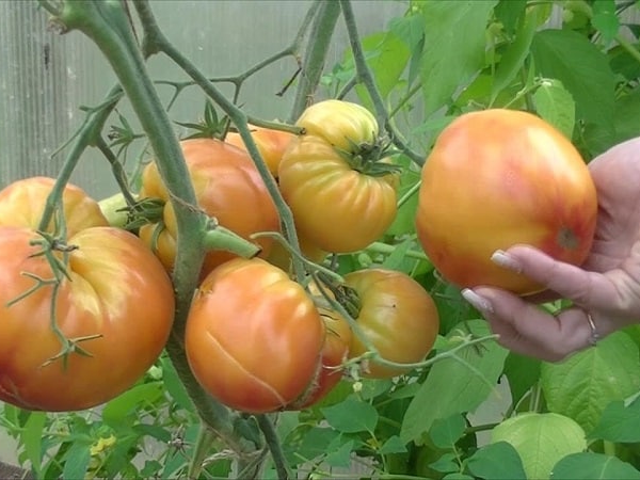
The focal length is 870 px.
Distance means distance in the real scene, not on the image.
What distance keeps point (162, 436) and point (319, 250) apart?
31cm

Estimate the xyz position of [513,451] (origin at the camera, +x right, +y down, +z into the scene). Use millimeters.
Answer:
(113, 124, 515)

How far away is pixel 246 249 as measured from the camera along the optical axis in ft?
1.08

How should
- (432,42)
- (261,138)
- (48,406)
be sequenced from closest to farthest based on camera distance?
1. (48,406)
2. (261,138)
3. (432,42)

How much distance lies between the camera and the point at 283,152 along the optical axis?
394mm

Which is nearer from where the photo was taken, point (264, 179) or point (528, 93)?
point (264, 179)

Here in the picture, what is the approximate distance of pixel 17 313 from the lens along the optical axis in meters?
0.29

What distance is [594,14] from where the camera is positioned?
2.23ft

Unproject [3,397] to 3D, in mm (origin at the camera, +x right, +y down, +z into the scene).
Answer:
(-116, 58, 318)

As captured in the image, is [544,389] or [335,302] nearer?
[335,302]

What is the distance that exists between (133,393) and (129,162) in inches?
16.8

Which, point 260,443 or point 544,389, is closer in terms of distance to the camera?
point 260,443

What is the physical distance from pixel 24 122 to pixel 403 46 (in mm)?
717

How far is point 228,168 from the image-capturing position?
35 centimetres

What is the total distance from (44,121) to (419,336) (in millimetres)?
998

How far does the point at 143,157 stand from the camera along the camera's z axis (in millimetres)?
415

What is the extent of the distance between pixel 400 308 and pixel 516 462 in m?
0.18

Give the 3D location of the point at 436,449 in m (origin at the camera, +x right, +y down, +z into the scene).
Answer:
(0.10, 0.18, 0.73)

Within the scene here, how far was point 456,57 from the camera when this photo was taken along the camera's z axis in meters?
0.55

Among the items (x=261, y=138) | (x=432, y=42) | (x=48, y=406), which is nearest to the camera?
(x=48, y=406)

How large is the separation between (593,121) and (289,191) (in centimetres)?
37

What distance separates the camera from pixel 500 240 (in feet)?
1.14

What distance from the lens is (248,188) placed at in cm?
35
